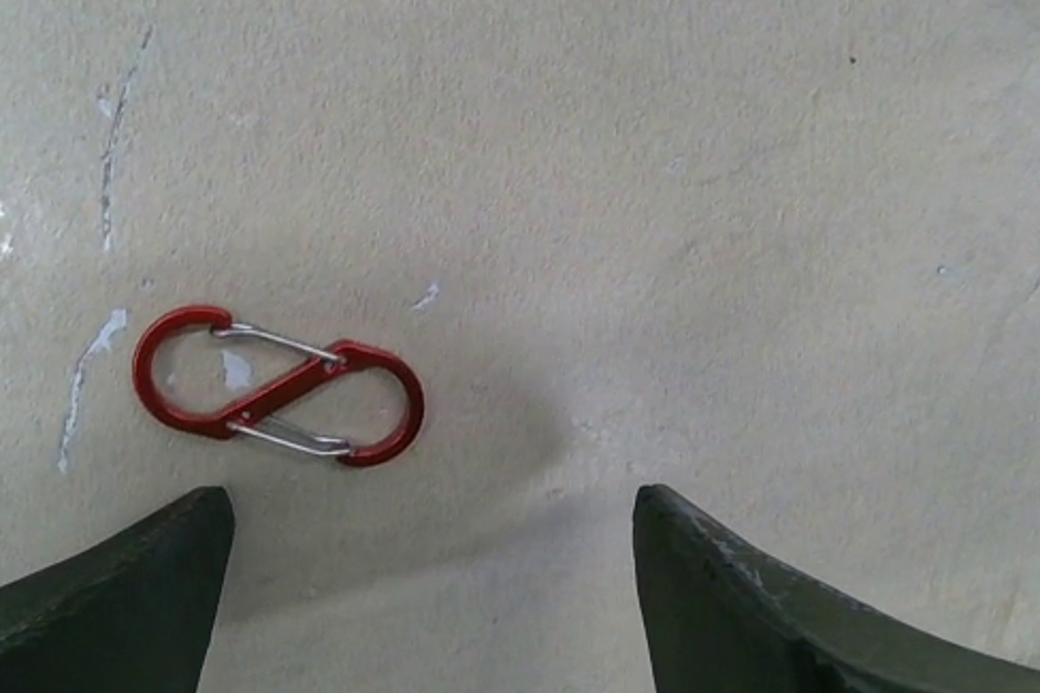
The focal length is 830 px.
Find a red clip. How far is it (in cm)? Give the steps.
Pixel: (248, 416)
Edges: (134, 354), (423, 421)
Size in the image = √((423 - 134)² + (421 - 354)²) = 297 px
Physical size ≈ 5.2 cm
Distance from the camera = focal length × physical size / size in the image = 830 × 5.2 / 297 = 14.5 cm
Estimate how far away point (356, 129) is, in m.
0.144
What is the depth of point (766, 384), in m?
0.178
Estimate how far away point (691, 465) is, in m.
0.178
